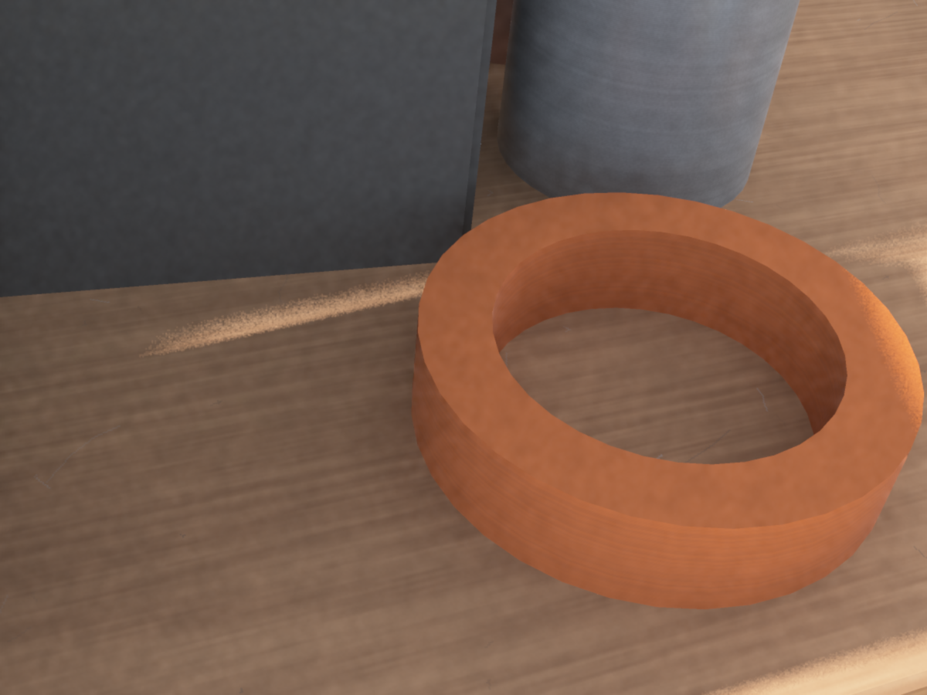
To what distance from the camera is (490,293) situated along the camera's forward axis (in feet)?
0.85

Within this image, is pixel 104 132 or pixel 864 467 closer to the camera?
pixel 864 467

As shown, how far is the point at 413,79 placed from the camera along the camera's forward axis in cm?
26.9

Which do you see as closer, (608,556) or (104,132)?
(608,556)

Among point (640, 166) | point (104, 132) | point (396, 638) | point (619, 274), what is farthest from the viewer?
point (640, 166)

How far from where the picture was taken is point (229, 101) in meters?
0.26

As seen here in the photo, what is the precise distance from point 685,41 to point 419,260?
86 mm

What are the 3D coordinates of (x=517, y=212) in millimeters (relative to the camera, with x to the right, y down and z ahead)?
(13, -32, 283)

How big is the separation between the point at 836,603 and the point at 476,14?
0.14 metres

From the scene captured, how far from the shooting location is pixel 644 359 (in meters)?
0.28

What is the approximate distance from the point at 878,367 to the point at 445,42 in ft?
0.39

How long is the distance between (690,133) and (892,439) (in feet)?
0.36

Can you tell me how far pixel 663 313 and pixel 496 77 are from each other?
0.12 meters

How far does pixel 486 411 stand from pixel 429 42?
8.7 cm

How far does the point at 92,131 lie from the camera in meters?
0.26

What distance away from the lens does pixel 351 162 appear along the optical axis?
27.9 cm

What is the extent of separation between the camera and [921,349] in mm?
296

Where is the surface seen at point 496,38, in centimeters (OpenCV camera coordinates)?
(1.1, -10.0, 38.4)

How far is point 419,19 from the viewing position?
25.9 centimetres

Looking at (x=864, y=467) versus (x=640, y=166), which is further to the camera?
(x=640, y=166)

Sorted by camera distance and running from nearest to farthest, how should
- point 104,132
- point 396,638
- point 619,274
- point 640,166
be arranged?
point 396,638 < point 104,132 < point 619,274 < point 640,166

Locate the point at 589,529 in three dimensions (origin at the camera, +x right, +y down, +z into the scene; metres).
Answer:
(0.023, 0.034, 0.220)

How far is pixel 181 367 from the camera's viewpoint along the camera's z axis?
0.27 meters
